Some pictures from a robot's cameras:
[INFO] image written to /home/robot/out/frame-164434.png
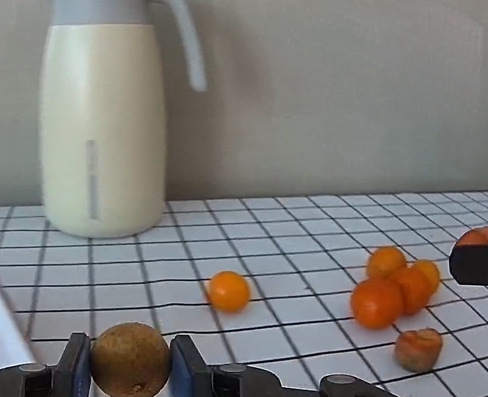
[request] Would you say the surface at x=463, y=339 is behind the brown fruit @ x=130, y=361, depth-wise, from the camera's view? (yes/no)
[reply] Yes.
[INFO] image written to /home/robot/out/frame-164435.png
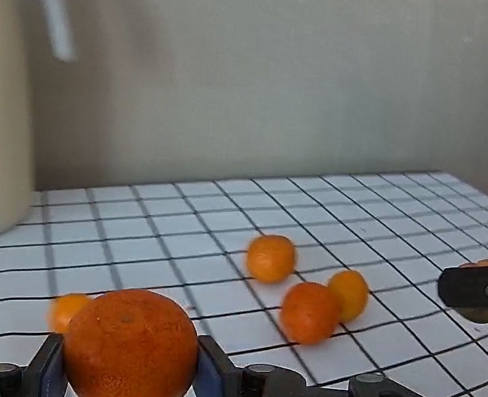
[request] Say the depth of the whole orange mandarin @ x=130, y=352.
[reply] The whole orange mandarin @ x=130, y=352 sits about 5 inches away.
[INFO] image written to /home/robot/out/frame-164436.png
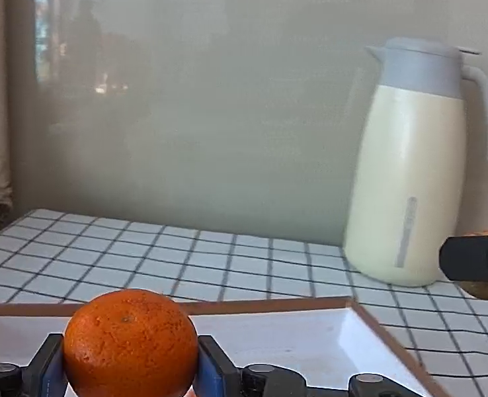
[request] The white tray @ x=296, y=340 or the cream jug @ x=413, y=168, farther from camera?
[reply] I'd go with the cream jug.
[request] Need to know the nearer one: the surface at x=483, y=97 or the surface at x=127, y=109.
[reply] The surface at x=483, y=97 is nearer.
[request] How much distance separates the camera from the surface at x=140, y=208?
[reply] Looks like 27 inches.
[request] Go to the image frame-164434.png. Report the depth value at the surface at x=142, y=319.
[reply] 14 inches.
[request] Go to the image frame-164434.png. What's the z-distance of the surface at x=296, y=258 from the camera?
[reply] Around 19 inches.
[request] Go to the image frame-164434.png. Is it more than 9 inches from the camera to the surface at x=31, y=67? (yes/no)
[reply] Yes.
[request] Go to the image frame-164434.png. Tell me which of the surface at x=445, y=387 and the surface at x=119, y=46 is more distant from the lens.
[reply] I think the surface at x=119, y=46.
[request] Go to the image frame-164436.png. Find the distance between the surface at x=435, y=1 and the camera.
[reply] Its depth is about 24 inches.
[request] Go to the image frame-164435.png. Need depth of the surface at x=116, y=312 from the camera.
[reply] Estimated at 5 inches.
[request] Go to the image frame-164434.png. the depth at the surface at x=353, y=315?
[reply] Around 15 inches.
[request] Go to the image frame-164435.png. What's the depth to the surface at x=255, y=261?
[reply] Close to 14 inches.
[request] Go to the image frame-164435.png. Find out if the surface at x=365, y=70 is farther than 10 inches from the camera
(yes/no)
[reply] Yes.
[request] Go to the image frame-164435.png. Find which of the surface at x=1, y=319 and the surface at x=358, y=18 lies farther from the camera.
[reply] Looks like the surface at x=358, y=18.
